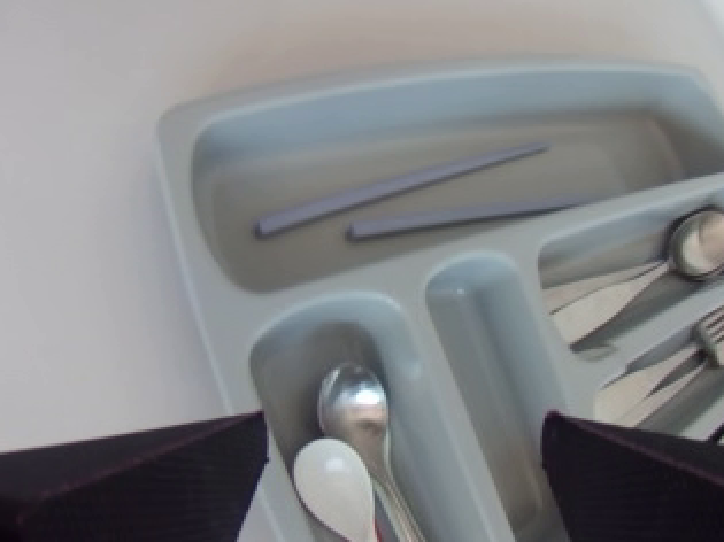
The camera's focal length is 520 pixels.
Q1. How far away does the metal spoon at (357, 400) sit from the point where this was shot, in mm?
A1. 191

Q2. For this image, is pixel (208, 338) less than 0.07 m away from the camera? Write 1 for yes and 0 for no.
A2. 0

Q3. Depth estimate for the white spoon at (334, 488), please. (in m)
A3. 0.18

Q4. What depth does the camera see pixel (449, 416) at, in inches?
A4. 7

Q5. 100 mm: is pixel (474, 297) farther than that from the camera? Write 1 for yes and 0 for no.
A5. 1

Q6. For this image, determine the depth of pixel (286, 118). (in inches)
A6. 8

